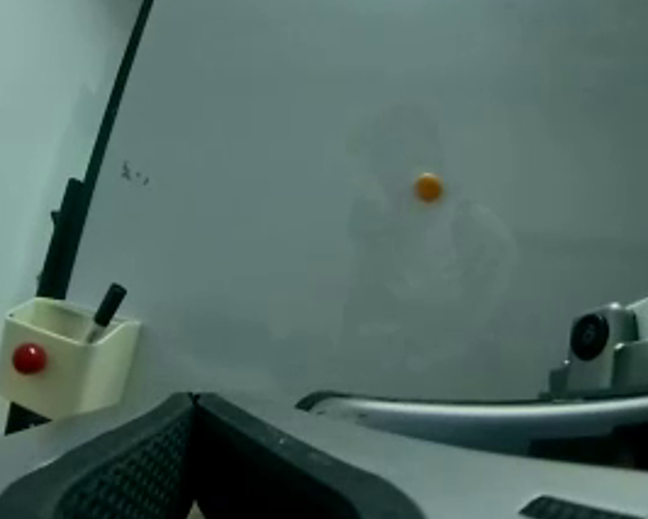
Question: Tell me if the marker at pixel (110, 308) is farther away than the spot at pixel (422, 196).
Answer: no

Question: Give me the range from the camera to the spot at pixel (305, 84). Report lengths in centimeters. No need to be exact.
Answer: 52 cm

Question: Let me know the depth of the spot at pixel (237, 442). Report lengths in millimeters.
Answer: 88 mm

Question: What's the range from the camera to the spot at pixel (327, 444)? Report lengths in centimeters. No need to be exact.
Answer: 8 cm

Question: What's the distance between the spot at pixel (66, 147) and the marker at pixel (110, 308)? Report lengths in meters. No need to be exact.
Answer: 2.12 m

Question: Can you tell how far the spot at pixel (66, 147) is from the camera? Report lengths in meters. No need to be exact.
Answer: 1.81 m

